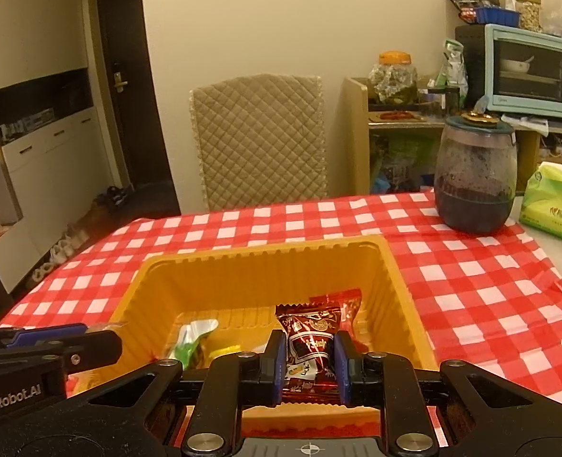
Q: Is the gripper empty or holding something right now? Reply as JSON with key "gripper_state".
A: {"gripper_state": "holding something"}
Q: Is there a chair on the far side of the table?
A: Yes, a quilted beige chair is behind the table.
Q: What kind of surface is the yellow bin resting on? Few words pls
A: table with a checked cloth
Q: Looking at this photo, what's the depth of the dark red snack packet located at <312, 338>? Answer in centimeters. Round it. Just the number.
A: 13
